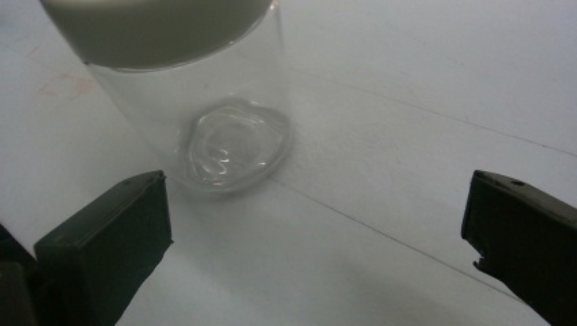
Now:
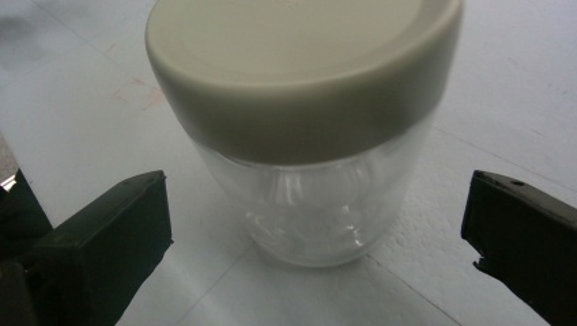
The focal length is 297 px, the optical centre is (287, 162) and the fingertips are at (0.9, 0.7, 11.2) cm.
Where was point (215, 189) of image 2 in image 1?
[144, 151]
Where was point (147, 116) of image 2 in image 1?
[76, 103]
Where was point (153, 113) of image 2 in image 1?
[82, 100]
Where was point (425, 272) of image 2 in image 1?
[318, 183]
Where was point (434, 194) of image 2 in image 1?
[327, 128]
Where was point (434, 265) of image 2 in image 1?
[326, 178]
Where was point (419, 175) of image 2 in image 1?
[309, 112]
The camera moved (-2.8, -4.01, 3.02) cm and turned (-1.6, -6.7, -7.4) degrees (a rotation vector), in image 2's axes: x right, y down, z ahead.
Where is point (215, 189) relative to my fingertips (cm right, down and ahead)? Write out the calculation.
In image 1: (144, 151)
Lens distortion: small
With the camera's turn undone = (144, 151) rotated by (1.6, 6.7, 7.4) degrees = (187, 128)
Shift in y = 128 - 189 = -61 px
Pixels from centre = 128 - 162 = -34 px
Depth = (focal length × move down - pixels from centre × move ahead) / shift = (297 × (-4.01) - (-34) × 3.02) / (-61) = (-1190.97 - (-102.68)) / (-61) = -1088.29 / (-61) = 17.8 cm
Right of the camera = (x - centre x) × depth / focal length = (215 - 287) × 17.8 / 297 = -4.3 cm
Down from the camera = (y - centre y) × depth / focal length = (189 - 162) × 17.8 / 297 = 1.6 cm
From the fingertips = (right, down, depth) - fingertips = (-4.3, 1.6, 17.8) - (0.9, 0.7, 11.2) = (-5.2, 0.9, 6.6) cm
Is that point where the fingertips would close? no
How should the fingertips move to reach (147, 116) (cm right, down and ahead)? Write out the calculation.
In image 1: (76, 103)
Lens distortion: small
With the camera's turn undone = (76, 103) rotated by (1.6, 6.7, 7.4) degrees = (132, 76)
Shift in y = 76 - 116 = -40 px
Pixels from centre = 76 - 162 = -86 px
Depth = (focal length × move down - pixels from centre × move ahead) / shift = (297 × (-4.01) - (-86) × 3.02) / (-40) = (-1190.97 - (-259.72)) / (-40) = -931.25 / (-40) = 23.3 cm
Right of the camera = (x - centre x) × depth / focal length = (147 - 287) × 23.3 / 297 = -11.0 cm
Down from the camera = (y - centre y) × depth / focal length = (116 - 162) × 23.3 / 297 = -3.6 cm
From the fingertips = (right, down, depth) - fingertips = (-11.0, -3.6, 23.3) - (0.9, 0.7, 11.2) = (-11.9, -4.3, 12.1) cm
Is that point where the fingertips would close? no
